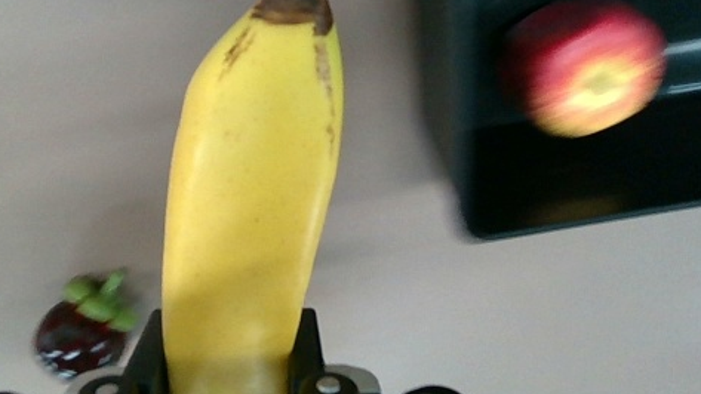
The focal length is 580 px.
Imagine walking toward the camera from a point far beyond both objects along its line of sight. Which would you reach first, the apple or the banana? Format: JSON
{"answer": "the apple"}
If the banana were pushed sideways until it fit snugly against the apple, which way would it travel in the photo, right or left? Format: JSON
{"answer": "right"}
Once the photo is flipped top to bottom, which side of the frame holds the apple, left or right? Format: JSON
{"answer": "right"}
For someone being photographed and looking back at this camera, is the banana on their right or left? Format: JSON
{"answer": "right"}
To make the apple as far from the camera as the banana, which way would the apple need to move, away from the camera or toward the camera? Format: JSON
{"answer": "toward the camera"}
